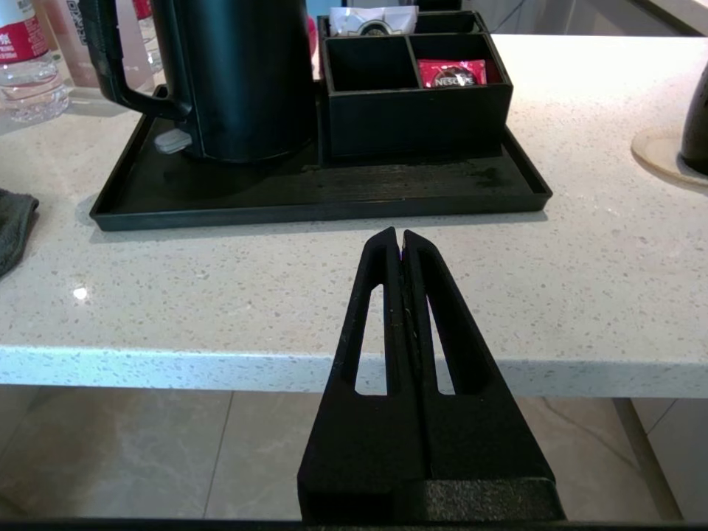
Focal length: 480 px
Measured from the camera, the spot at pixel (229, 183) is 0.41 m away.
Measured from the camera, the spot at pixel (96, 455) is 1.20 m away.
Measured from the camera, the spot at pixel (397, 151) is 0.46 m away.
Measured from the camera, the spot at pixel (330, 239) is 0.36 m away.
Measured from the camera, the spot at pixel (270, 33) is 0.37 m away.
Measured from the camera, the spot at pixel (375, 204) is 0.37 m away.
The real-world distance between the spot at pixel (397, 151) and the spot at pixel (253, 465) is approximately 0.98 m.
